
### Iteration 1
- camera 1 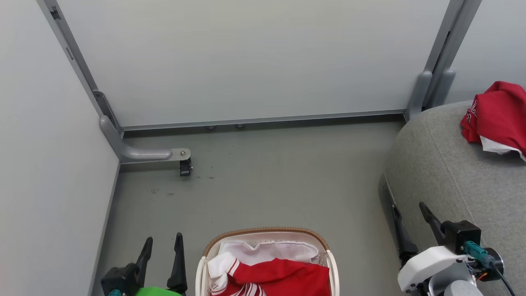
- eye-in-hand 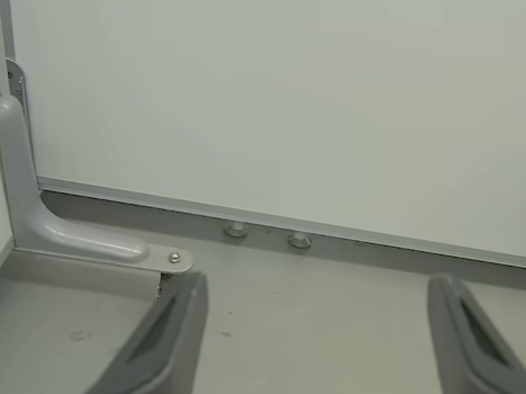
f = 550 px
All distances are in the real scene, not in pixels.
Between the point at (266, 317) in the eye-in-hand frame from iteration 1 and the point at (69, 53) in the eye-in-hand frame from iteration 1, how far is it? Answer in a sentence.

Going straight from the point at (69, 53) in the eye-in-hand frame from iteration 1 to the point at (266, 317) in the eye-in-hand frame from iteration 1 covers 0.403 m.


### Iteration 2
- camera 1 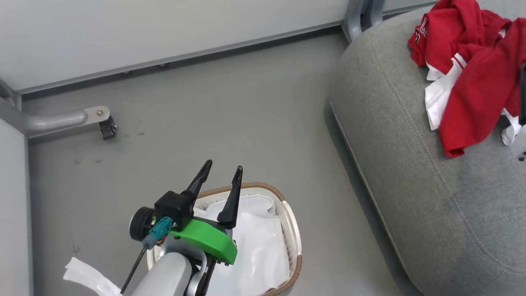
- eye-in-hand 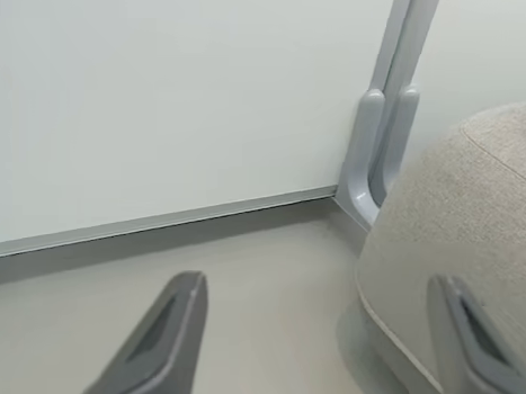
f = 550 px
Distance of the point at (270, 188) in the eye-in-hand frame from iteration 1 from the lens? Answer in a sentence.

Judging by eye, the point at (270, 188) in the eye-in-hand frame from iteration 1 is 0.758 m from the camera.

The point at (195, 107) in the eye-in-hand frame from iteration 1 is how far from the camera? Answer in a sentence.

From the lens, the point at (195, 107) in the eye-in-hand frame from iteration 1 is about 0.701 m away.

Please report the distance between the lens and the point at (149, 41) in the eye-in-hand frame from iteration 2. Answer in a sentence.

Measured from the camera, the point at (149, 41) in the eye-in-hand frame from iteration 2 is 0.581 m away.

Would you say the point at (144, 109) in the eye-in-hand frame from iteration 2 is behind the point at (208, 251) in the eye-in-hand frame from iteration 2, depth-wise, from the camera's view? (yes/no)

no

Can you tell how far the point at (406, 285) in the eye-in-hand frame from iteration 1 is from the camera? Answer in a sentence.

Judging by eye, the point at (406, 285) in the eye-in-hand frame from iteration 1 is 0.824 m from the camera.

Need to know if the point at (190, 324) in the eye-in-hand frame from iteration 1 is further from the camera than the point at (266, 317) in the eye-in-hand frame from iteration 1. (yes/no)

no

